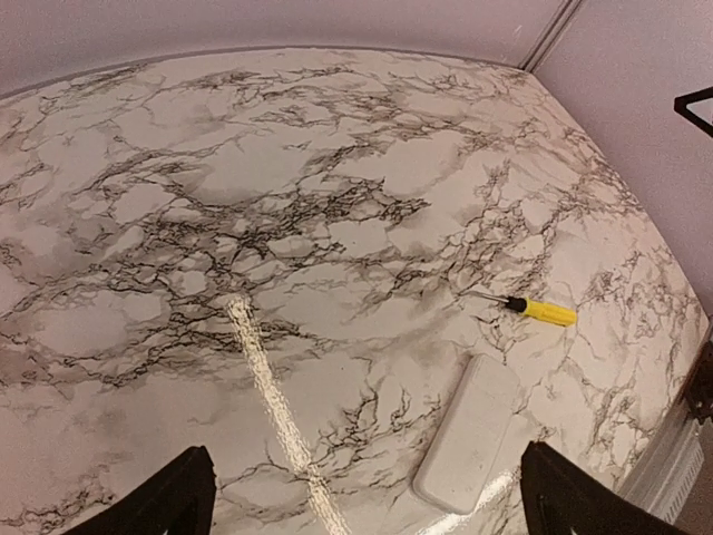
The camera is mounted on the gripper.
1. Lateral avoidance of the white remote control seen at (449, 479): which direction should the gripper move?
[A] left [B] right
A
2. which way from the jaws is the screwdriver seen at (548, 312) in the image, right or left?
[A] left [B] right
B
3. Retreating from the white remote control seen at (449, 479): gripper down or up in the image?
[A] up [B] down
A
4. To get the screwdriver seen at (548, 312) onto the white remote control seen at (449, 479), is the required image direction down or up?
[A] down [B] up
A
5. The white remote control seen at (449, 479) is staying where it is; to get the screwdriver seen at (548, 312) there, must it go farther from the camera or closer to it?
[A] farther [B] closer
B
